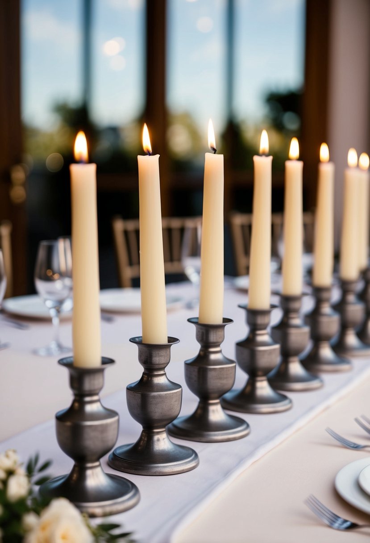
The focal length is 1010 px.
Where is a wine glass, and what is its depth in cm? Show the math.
Position in the image: (54, 286)
Endpoints: (52, 355), (54, 240)
Apparent span = sqrt((54 - 52)**2 + (355 - 240)**2) = 115 px
True span ~ 19.2 cm
Depth = focal length * true span / apparent span = 1010 * 19.2 / 115 = 168.6 cm
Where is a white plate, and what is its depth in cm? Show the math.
Position in the image: (130, 300)
Endpoints: (101, 299), (182, 302)
Apparent span = sqrt((182 - 101)**2 + (302 - 299)**2) = 81 px
True span ~ 16.5 cm
Depth = focal length * true span / apparent span = 1010 * 16.5 / 81 = 205.7 cm
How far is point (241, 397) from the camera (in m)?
1.411
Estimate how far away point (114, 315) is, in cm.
193.4
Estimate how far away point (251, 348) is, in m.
1.389
